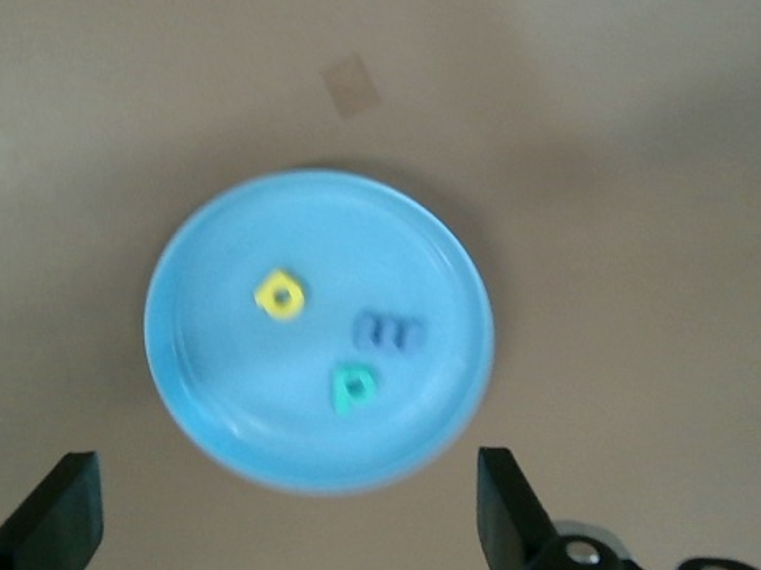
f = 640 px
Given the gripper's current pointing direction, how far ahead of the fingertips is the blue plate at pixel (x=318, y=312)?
approx. 8.4 in

